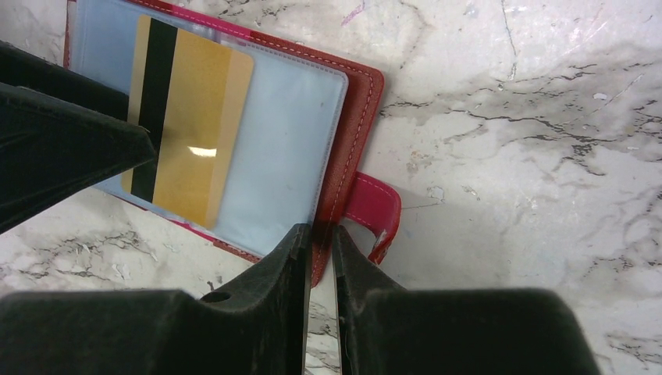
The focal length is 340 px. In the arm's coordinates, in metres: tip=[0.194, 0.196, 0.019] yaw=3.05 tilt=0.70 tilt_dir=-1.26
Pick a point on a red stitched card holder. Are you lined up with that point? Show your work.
Red stitched card holder: pixel (357, 197)
Spot straight below the gripper: (323, 230)
Error right in the picture: about 0.015 m
Error up in the picture: about 0.016 m
Picture right, in the arm's axes = (cos(yaw), sin(yaw)) = (cos(3.05), sin(3.05)) = (-0.996, 0.091)
Picture up, in the arm's axes = (-sin(yaw), cos(yaw)) = (-0.091, -0.996)
Move = error right * picture right + error up * picture up = 0.015 * (-0.996, 0.091) + 0.016 * (-0.091, -0.996) = (-0.016, -0.015) m
New position = tip + move = (0.194, 0.196) + (-0.016, -0.015) = (0.178, 0.181) m
Distance to move = sqrt((-0.016)^2 + (-0.015)^2) = 0.022 m
Lined up (within 0.02 m)? 0.022 >= 0.02, so no
